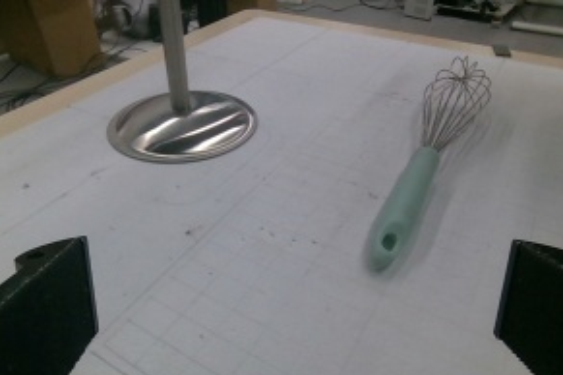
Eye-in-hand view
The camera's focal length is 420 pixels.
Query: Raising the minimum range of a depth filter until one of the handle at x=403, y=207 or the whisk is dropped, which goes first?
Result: the handle
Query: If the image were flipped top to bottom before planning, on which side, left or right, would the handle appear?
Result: right
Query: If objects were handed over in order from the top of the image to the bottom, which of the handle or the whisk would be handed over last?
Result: the handle
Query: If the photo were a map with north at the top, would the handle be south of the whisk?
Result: yes
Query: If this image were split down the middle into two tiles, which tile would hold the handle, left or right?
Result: right
